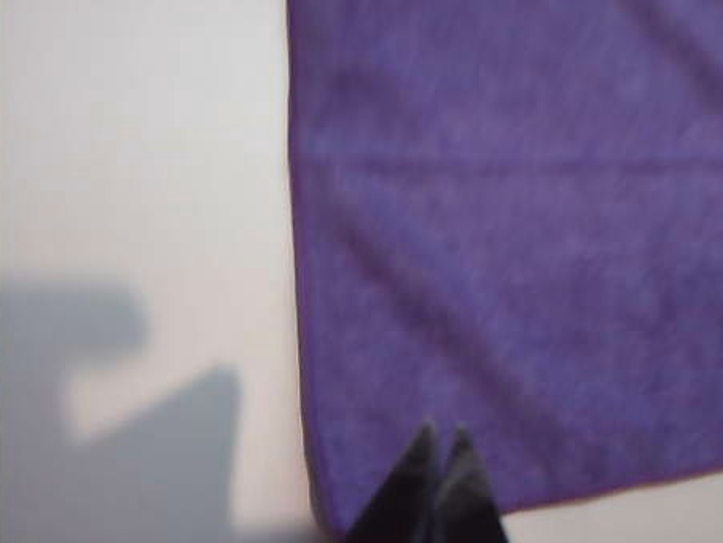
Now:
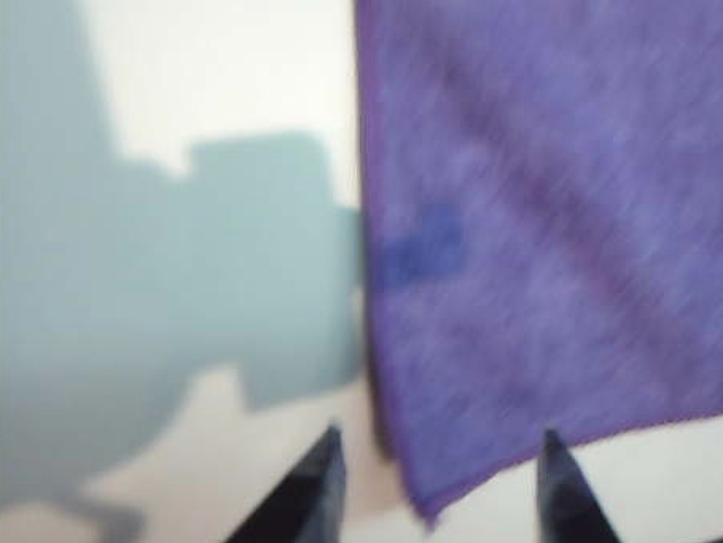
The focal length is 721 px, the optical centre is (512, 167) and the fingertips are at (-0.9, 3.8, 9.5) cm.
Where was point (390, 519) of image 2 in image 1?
out of view
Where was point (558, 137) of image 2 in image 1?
[426, 274]
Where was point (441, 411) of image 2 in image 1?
[360, 477]
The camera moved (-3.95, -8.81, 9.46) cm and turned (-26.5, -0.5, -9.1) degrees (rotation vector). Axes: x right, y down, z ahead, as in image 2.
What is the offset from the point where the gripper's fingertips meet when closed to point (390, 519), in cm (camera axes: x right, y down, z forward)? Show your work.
Match in image 1: out of view, so can't triangulate
Estimated depth ≈ 18.6 cm
Right of the camera = (x − centre x) × depth ÷ focal length = (390 − 512) × 18.6 ÷ 721 = -3.1 cm
Down from the camera = (y − centre y) × depth ÷ focal length = (519 − 167) × 18.6 ÷ 721 = 9.1 cm
From the fingertips = (right, down, depth) − fingertips = (-3.1, 9.1, 18.6) − (-0.9, 3.8, 9.5) = (-2.2, 5.3, 9.1) cm
Would closing now pinch that exact spot? no
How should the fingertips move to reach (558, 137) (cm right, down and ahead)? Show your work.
Match in image 1: (426, 274)
Lens distortion: small
With the camera's turn undone = (426, 274) rotated by (26.5, 0.5, 9.1) degrees = (440, -82)
Shift in y = -82 − 137 = -219 px
Pixels from centre = -82 − 167 = -249 px
Depth = (focal length × move down − pixels from centre × move ahead) ÷ shift = (721 × (-8.81) − (-249) × 9.46) ÷ (-219) = (-6352.01 − (-2355.54)) ÷ (-219) = -3996.47 ÷ (-219) = 18.2 cm
Right of the camera = (x − centre x) × depth ÷ focal length = (558 − 512) × 18.2 ÷ 721 = 1.2 cm
Down from the camera = (y − centre y) × depth ÷ focal length = (137 − 167) × 18.2 ÷ 721 = -0.8 cm
From the fingertips = (right, down, depth) − fingertips = (1.2, -0.8, 18.2) − (-0.9, 3.8, 9.5) = (2.1, -4.6, 8.7) cm
Would closing now pinch that exact spot? no
